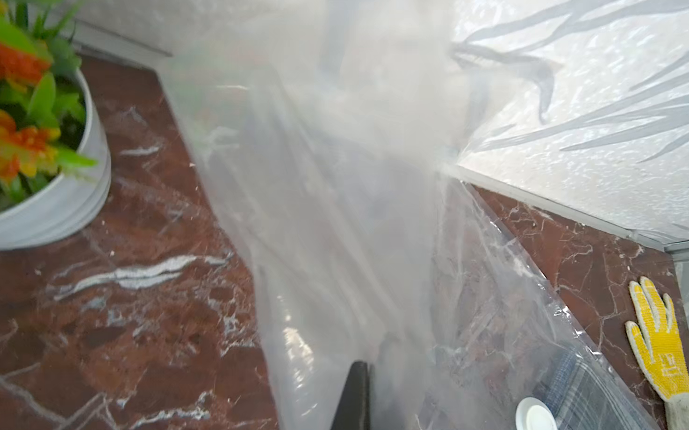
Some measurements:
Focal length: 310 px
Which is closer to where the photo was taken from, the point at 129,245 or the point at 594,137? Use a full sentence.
Weighing the point at 129,245 against the point at 594,137 for camera distance, the nearer is the point at 129,245.
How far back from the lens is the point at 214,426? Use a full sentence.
The camera sees the point at 214,426 at a depth of 284 mm.
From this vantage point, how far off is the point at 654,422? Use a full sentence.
The point at 654,422 sits 455 mm from the camera.
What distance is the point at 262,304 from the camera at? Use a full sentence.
Along the camera's viewing axis, the point at 262,304 is 319 mm out.
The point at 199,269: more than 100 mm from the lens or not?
yes
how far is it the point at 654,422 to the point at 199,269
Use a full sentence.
The distance of the point at 654,422 from the point at 199,269 is about 677 mm.
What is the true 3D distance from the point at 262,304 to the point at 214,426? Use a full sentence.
The distance from the point at 262,304 to the point at 214,426 is 97 mm.
